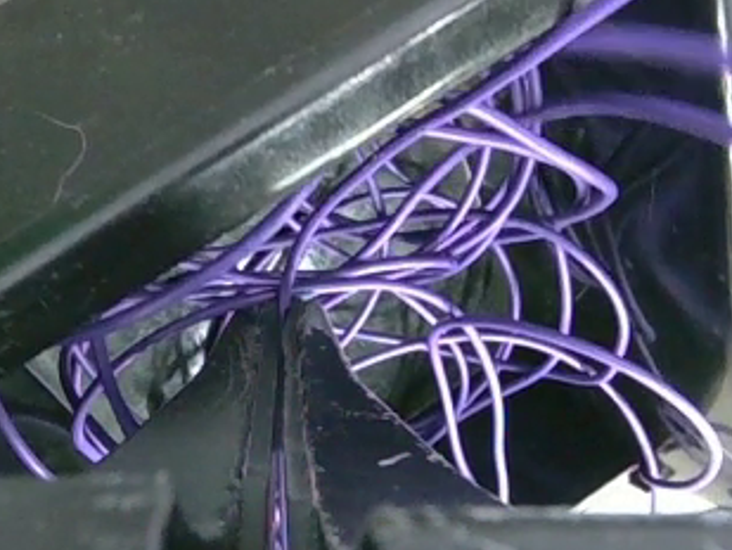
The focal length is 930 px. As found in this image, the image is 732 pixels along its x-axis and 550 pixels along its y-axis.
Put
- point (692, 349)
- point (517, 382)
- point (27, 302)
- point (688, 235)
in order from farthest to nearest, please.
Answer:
point (517, 382), point (692, 349), point (688, 235), point (27, 302)

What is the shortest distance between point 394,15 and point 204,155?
0.022 metres

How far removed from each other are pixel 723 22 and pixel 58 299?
76mm

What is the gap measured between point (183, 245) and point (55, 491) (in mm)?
54

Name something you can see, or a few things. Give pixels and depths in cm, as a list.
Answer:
- black tray [214, 39]: 10.0 cm

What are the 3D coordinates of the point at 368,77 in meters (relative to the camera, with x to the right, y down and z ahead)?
(0.000, -0.018, 0.084)

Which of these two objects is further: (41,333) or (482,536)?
(41,333)

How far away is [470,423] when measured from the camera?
22.1cm

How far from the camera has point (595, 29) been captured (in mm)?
112

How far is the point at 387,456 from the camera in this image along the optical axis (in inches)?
3.39

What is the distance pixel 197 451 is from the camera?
0.086m

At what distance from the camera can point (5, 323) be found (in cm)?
8.1

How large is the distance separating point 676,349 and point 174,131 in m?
0.113

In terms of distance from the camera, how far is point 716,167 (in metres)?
0.123

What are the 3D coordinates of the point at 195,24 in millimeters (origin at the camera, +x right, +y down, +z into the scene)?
(-20, -29, 105)

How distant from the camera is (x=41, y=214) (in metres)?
0.082

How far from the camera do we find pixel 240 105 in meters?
0.083

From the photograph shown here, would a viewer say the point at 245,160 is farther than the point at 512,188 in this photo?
No
